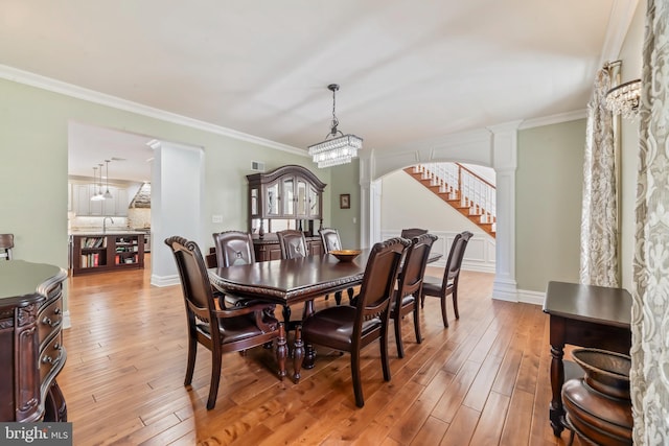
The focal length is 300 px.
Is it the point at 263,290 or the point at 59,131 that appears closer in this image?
the point at 263,290

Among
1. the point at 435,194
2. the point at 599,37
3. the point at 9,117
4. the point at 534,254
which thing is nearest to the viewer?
the point at 599,37

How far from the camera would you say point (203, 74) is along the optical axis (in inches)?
112

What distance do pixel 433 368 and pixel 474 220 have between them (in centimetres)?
531

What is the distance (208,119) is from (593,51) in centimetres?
425

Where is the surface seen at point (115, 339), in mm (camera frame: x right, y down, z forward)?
(-2052, 1097, 2797)

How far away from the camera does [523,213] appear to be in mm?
4266

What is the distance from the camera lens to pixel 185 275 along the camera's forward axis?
196cm

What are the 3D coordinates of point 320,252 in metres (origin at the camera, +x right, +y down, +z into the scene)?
(-0.26, 0.53, 5.40)

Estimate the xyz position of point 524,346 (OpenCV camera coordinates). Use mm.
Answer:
(1710, 1112, 2689)

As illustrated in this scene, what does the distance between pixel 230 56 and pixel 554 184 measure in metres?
4.21

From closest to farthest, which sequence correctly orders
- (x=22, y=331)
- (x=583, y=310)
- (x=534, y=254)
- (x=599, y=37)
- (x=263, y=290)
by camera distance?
(x=22, y=331)
(x=583, y=310)
(x=263, y=290)
(x=599, y=37)
(x=534, y=254)

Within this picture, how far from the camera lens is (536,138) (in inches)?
163

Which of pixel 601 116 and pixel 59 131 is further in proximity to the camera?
pixel 59 131

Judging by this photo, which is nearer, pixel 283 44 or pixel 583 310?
pixel 583 310

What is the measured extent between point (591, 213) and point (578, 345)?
1539 mm

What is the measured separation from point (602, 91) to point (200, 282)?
10.9ft

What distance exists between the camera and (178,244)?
5.99ft

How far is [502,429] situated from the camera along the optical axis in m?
1.62

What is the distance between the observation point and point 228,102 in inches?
139

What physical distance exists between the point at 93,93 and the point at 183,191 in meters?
2.38

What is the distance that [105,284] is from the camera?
511cm

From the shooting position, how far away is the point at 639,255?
0.87 meters
